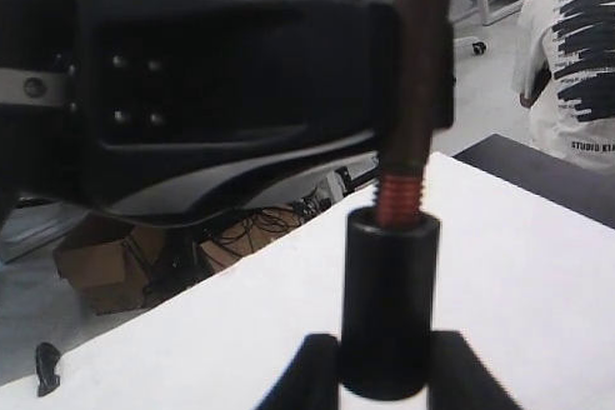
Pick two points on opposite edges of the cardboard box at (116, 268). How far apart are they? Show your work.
True size ≈ 31.8 cm
Endpoints: (54, 256), (151, 276)
Size in pixels = √((151 - 54)² + (276 - 256)²) = 99 px
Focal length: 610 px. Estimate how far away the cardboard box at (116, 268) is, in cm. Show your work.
Distance = focal length × true size / size in pixels = 610 × 31.8 / 99 = 195.9 cm
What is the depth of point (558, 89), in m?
1.571
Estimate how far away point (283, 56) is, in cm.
11.3
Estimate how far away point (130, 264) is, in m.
1.921
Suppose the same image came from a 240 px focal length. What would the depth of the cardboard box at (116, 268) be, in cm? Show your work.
Distance = focal length × true size / size in pixels = 240 × 31.8 / 99 = 77.1 cm
